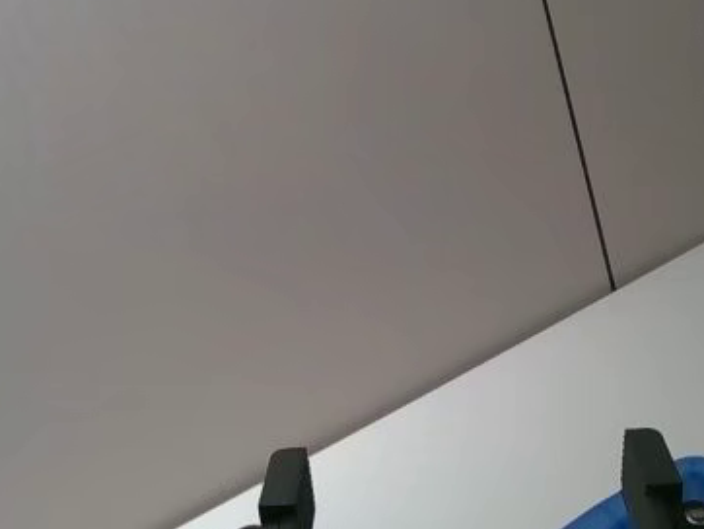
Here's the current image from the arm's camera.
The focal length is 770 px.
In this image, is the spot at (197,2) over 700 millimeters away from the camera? No.
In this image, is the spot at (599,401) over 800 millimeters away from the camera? No.
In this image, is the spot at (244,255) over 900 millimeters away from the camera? No.
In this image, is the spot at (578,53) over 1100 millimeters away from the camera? No.
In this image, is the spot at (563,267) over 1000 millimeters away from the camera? No.
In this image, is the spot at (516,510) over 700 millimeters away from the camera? No.
